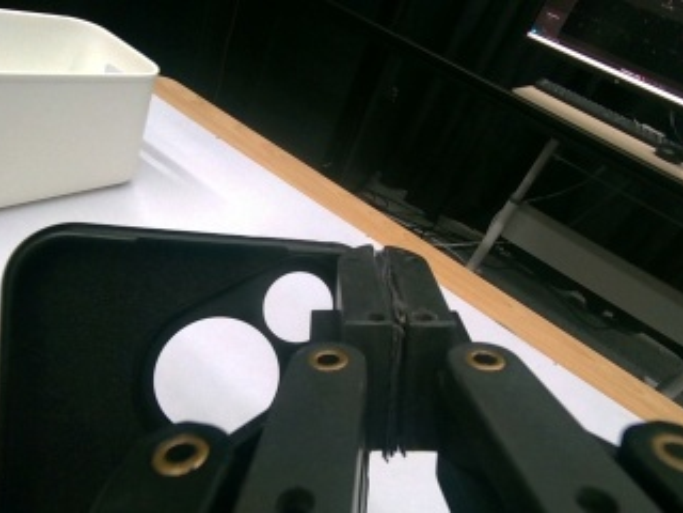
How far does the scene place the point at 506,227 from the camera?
1709 mm

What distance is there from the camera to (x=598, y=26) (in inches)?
53.13

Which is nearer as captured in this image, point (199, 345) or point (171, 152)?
point (199, 345)

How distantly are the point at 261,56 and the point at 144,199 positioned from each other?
51.19 inches

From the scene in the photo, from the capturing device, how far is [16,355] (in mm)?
77

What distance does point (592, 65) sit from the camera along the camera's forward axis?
4.555 feet

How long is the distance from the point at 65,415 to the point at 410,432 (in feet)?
0.198

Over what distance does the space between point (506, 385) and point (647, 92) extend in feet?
5.330

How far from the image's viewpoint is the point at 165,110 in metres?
0.506

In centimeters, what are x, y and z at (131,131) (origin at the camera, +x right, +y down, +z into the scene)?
(-15.4, -9.1, 33.7)

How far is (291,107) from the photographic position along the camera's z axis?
5.370 ft

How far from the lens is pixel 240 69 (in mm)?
1491

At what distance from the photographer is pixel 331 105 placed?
5.126ft

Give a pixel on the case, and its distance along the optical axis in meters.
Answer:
(80,321), 0.081 meters

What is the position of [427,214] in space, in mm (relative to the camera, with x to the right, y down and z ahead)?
(415, -201, 2240)

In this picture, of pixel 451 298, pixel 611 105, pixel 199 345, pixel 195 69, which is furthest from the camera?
pixel 611 105

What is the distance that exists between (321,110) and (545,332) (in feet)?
4.251

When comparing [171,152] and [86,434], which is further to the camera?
[171,152]
